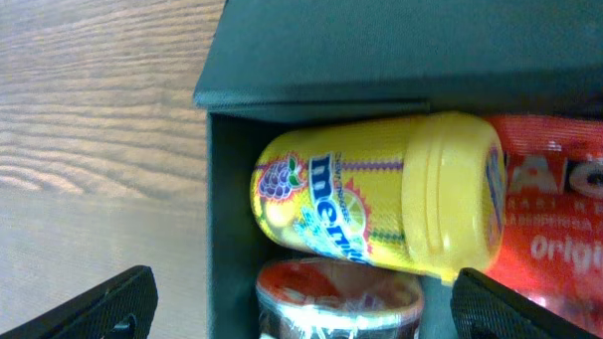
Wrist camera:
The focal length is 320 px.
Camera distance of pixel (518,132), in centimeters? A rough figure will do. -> 11
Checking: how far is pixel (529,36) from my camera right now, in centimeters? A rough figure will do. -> 8
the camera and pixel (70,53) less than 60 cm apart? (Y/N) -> Y
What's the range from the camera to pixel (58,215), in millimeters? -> 286
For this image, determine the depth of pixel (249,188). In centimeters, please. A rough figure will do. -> 14
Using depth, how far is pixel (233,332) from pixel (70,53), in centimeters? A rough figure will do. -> 27
